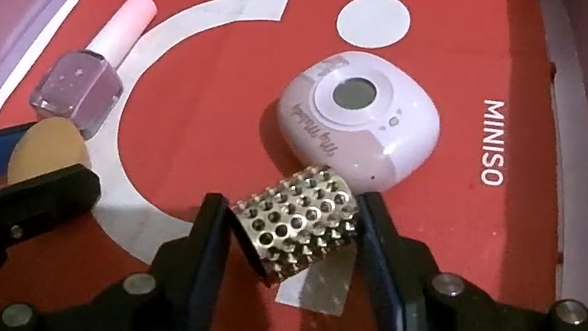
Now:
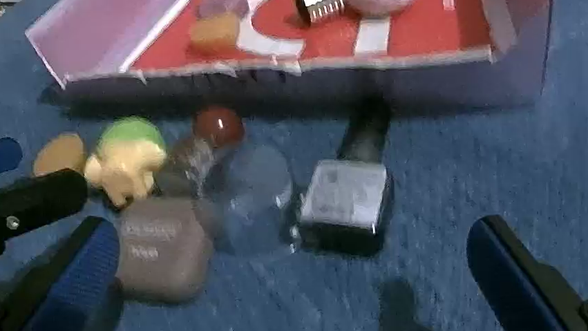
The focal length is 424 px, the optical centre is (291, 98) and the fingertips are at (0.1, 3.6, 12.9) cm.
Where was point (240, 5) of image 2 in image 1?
[98, 93]
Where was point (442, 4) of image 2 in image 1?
[481, 160]
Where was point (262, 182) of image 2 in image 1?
out of view
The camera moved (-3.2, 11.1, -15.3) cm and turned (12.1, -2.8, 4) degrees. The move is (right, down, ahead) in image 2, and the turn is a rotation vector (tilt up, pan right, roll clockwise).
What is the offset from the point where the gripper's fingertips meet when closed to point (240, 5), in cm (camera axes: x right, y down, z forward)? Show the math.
In image 1: (98, 93)
Lens distortion: large, but it mostly cancels out here
Corrected for the turn = (98, 93) rotated by (-12.1, 2.8, -4) degrees = (122, 196)
Disparity in y = 196 - 5 = 191 px
Pixels from centre = 196 - 98 = 98 px
Depth = (focal length · move down - pixels from centre · move ahead) / disparity = (424 · 11.1 - 98 · (-15.3)) / 191 = (4706.4 - (-1499.4)) / 191 = 6205.8 / 191 = 32.5 cm
Right of the camera ≈ -4.0 cm
Down from the camera ≈ -7.3 cm
From the fingertips = (right, down, depth) - fingertips = (-4.0, -7.3, 32.5) - (0.1, 3.6, 12.9) = (-4.1, -10.9, 19.6) cm
Between the fingers? no
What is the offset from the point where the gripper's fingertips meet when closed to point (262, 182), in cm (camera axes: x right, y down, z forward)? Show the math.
In image 1: out of view, so can't triangulate
Depth ≈ 16.0 cm
Right of the camera = (x - centre x) · depth / focal length = (262 - 291) · 16.0 / 424 = -1.1 cm
Down from the camera = (y - centre y) · depth / focal length = (182 - 98) · 16.0 / 424 = 3.2 cm
From the fingertips = (right, down, depth) - fingertips = (-1.1, 3.2, 16.0) - (0.1, 3.6, 12.9) = (-1.2, -0.4, 3.1) cm
Between the fingers? no
